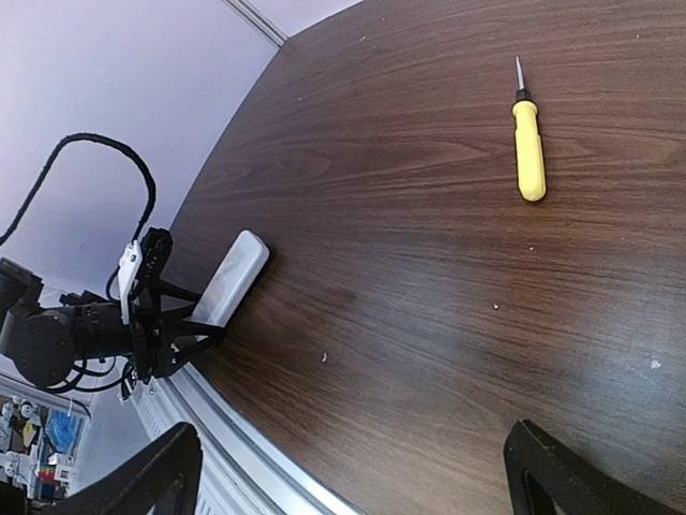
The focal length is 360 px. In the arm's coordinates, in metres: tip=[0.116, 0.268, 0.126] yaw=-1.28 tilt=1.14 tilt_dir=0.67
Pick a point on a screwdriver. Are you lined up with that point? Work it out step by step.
Screwdriver: pixel (530, 152)
Spot straight below the gripper: (493, 448)
Offset right in the image ~ 0.071 m
Offset up in the image ~ 0.169 m
Image right, in the arm's axes = (cos(yaw), sin(yaw)) = (cos(-1.28), sin(-1.28)) = (0.287, -0.958)
Image up, in the arm's axes = (-sin(yaw), cos(yaw)) = (0.958, 0.287)
Move = offset right * image right + offset up * image up = 0.071 * (0.287, -0.958) + 0.169 * (0.958, 0.287) = (0.182, -0.020) m
New position = tip + move = (0.116, 0.268) + (0.182, -0.020) = (0.298, 0.248) m
Distance to move = sqrt(0.182**2 + (-0.020)**2) = 0.183 m
Lined up (within 0.02 m)? 0.183 >= 0.02, so no
